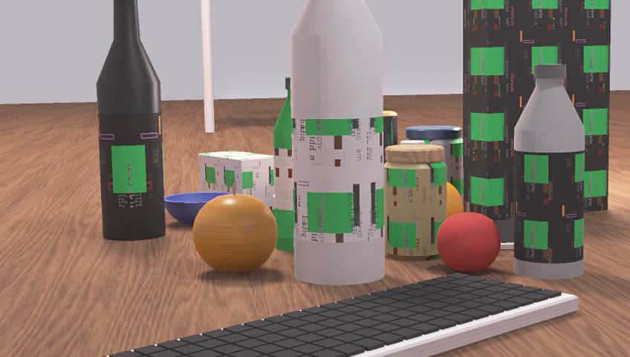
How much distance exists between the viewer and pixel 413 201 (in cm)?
105.1

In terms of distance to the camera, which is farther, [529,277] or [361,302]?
[529,277]

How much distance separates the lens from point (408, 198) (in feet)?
3.451

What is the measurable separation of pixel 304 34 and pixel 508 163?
465 mm

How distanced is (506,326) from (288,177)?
1.311 ft

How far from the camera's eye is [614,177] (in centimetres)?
174.8

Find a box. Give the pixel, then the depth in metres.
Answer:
(238, 172), 1.373 metres

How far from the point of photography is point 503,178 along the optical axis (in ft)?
4.295

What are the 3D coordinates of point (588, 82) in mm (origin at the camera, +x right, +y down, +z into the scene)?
(360, -126, 1350)

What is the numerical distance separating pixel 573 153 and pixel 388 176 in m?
0.199

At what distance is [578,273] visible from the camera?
97.3cm

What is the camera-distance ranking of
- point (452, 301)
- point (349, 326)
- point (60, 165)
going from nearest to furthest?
1. point (349, 326)
2. point (452, 301)
3. point (60, 165)

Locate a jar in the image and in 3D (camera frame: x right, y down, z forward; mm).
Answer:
(414, 200), at (102, 23, 1051)

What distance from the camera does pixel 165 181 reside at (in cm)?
180.5

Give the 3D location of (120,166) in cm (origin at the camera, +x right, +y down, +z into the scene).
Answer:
(-22.9, -1.4, 120.4)

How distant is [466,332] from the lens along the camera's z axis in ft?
2.439

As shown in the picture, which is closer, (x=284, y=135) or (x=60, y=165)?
(x=284, y=135)

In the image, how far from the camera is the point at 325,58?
0.933 metres

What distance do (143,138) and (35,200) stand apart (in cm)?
45.7
